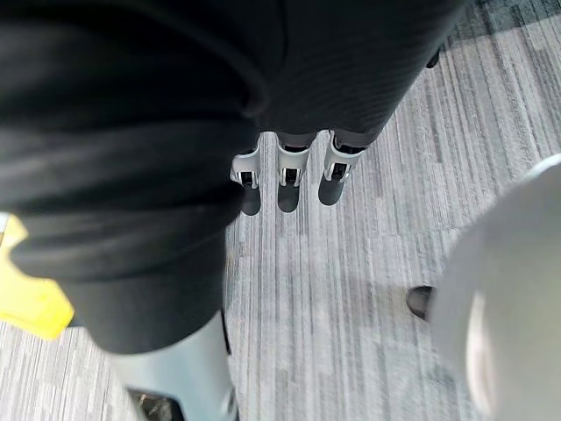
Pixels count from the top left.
<question>Point (403, 315) — depth? Measure in meters. Use a full sentence.</question>
<answer>The camera is separated from point (403, 315) by 0.524 m.</answer>
<question>What distance is there between point (388, 254) and point (211, 298)? Measure in meters. Use a full sentence.</question>
<answer>Point (211, 298) lies at a distance from point (388, 254) of about 0.562 m.</answer>
<question>Depth check: is point (462, 25) in front of point (211, 298) from the camera's point of view? Return a boolean.</question>
<answer>false</answer>
<question>What is the true 3D distance from point (543, 118) to point (300, 386)? Measure in meters. Use a full sentence.</question>
<answer>The distance separating point (543, 118) and point (300, 386) is roughly 0.714 m.</answer>
<question>How far is it from point (462, 25) over to point (403, 315)? Measure in meters. Use a full sentence.</question>
<answer>Between point (462, 25) and point (403, 315), the distance is 0.645 m.</answer>
<question>Of point (388, 254) and point (234, 181), which sits deeper in the scene? Use a full sentence.</question>
<answer>Of point (388, 254) and point (234, 181), the more remote from the camera is point (388, 254).</answer>
<question>Give me the depth of point (543, 118). Measure in meters. Use a full sentence.</question>
<answer>Relative to the camera, point (543, 118) sits at a depth of 0.475 m.</answer>
<question>Is point (300, 386) more than 1.3 m from where the picture was taken? Return a boolean.</question>
<answer>false</answer>
